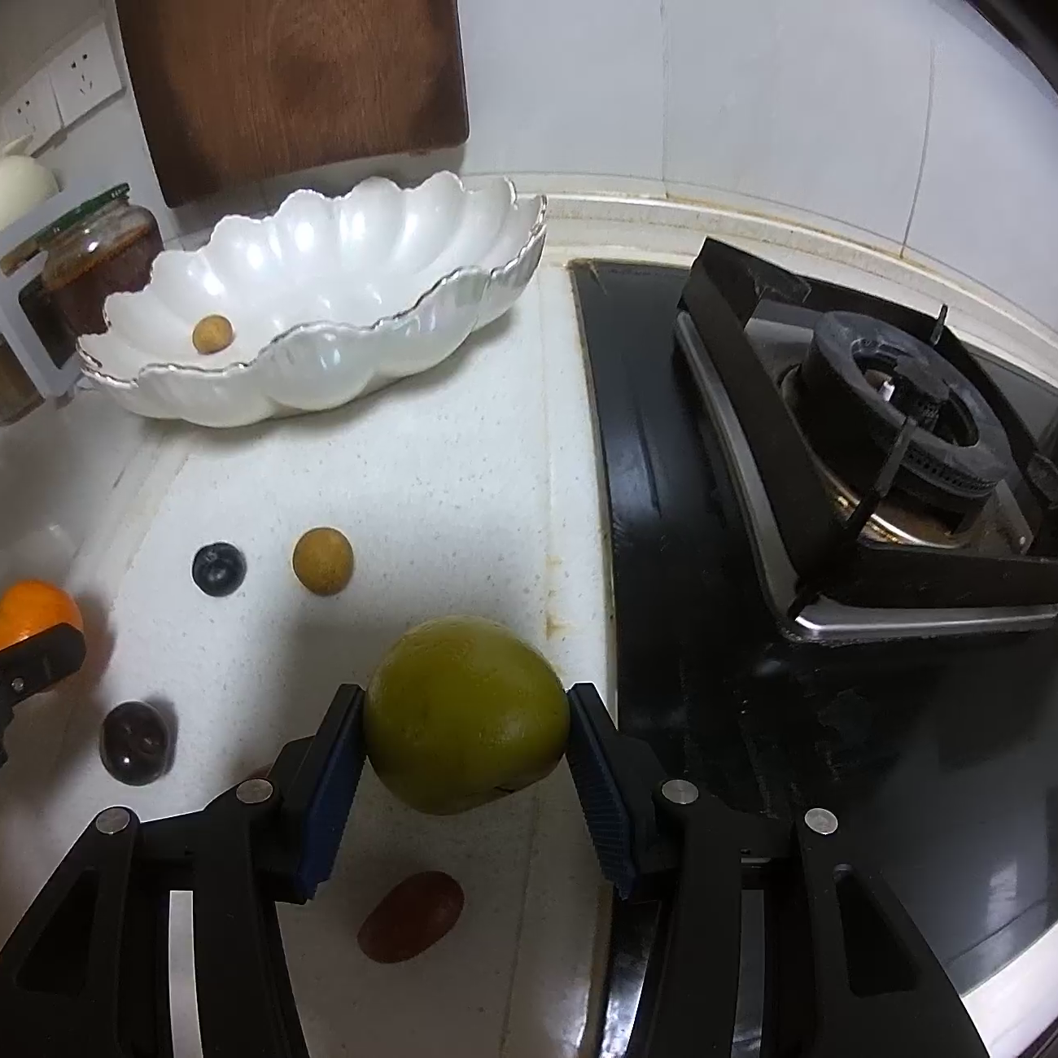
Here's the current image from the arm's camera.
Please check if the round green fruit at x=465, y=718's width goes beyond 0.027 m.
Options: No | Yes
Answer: Yes
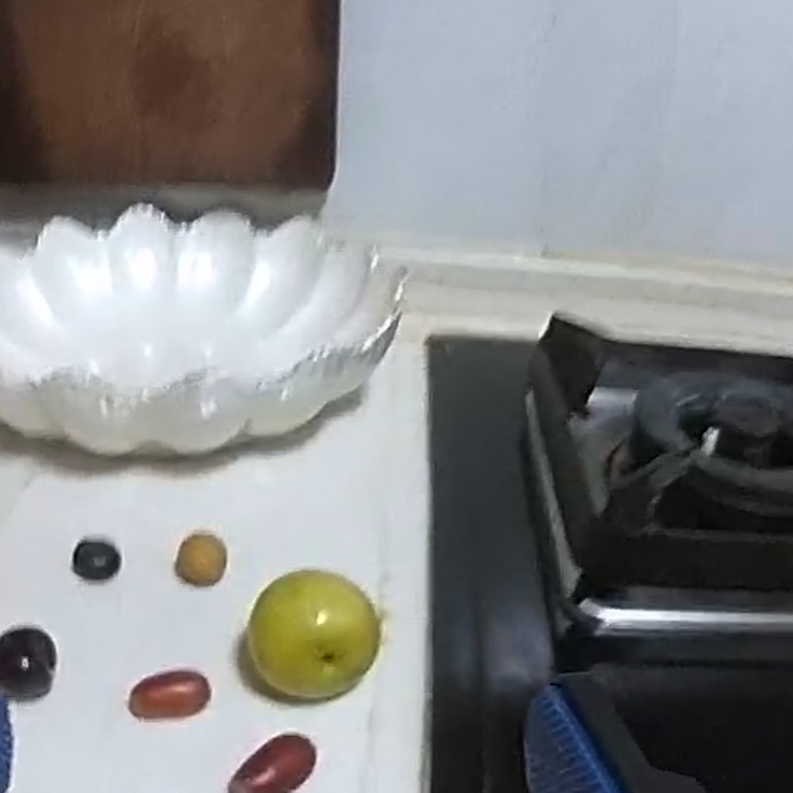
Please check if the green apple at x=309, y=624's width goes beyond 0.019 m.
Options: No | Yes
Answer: Yes
